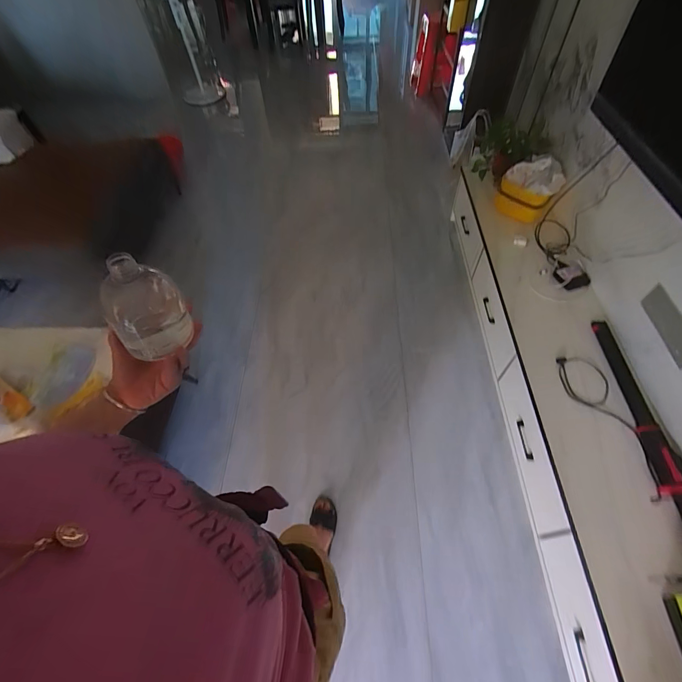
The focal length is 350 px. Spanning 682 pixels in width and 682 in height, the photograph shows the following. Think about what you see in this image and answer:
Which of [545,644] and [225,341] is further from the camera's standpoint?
[225,341]

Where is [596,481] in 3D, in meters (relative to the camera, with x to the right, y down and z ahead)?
(0.742, 0.408, 1.016)

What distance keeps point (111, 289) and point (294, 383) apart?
1.221 metres

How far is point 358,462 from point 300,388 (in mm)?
405

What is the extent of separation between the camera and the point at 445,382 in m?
1.597

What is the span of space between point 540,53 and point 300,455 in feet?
7.032

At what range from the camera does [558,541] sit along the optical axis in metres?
1.011

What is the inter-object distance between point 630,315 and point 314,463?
1236mm

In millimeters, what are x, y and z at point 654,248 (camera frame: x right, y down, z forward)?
(952, -280, 1064)

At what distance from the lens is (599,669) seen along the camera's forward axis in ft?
2.803

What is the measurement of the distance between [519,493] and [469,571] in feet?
1.069

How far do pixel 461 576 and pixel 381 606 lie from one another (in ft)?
0.998

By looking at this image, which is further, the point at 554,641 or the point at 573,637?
the point at 554,641

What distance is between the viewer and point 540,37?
162.2cm

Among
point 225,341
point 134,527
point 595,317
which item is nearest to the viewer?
point 134,527

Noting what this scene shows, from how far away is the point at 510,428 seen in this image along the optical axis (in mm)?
1258

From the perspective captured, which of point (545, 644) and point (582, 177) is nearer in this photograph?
point (545, 644)

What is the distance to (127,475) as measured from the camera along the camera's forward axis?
251 mm

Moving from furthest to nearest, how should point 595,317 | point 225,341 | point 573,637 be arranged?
point 225,341 > point 595,317 > point 573,637

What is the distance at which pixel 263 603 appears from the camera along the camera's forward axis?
219 mm

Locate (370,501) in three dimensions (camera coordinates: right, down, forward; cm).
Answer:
(11.0, 60.1, 131.1)

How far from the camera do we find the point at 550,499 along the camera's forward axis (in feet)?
3.519

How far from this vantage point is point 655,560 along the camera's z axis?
865 millimetres
